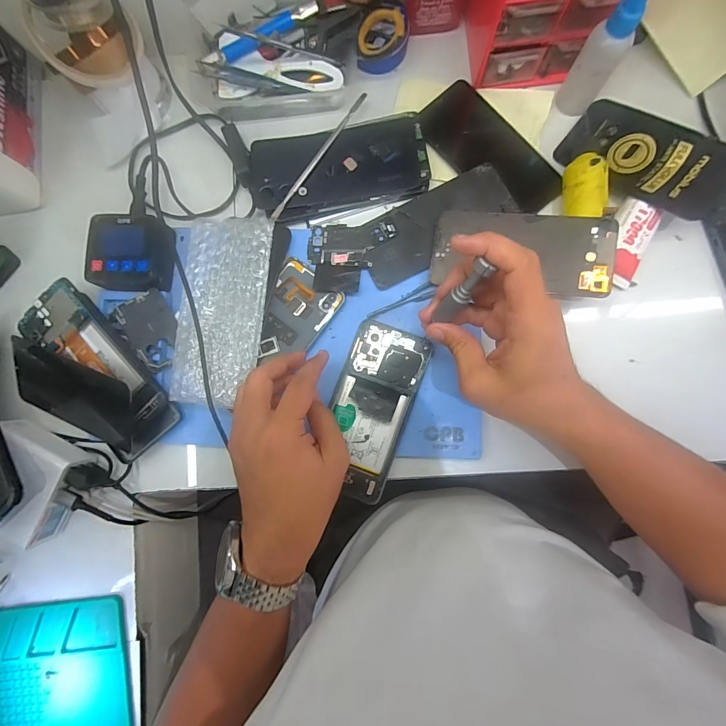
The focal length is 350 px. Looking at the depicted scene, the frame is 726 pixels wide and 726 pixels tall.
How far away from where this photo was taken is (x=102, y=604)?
0.343m

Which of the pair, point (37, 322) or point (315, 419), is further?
point (37, 322)

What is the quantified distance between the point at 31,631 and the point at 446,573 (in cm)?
40.2

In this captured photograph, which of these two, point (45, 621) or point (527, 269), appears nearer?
point (527, 269)

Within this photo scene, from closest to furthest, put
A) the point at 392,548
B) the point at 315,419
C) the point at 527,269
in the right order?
the point at 527,269, the point at 315,419, the point at 392,548

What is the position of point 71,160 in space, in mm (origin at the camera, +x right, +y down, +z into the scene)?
(-312, -217, 377)

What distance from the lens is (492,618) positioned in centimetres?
25.3

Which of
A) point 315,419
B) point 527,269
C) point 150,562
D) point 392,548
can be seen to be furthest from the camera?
point 150,562

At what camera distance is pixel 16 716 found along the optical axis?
13.27 inches

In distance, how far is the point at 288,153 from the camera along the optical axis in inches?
14.12

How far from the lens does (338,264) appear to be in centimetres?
34.8

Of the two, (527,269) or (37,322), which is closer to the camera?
(527,269)

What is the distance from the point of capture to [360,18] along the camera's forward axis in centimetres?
33.2

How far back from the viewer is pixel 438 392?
336 mm

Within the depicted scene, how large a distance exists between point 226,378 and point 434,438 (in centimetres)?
19.7

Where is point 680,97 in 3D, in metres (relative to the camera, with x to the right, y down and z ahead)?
(0.322, -0.269, 0.357)

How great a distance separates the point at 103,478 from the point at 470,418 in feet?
1.137

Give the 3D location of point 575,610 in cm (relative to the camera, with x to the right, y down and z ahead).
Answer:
(15.0, 17.5, 24.9)

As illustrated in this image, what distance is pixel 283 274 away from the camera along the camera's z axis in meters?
0.352

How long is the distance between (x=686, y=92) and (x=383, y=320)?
385 millimetres

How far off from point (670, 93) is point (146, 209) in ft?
1.792

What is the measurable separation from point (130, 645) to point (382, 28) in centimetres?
65.6

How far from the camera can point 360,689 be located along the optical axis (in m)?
0.224
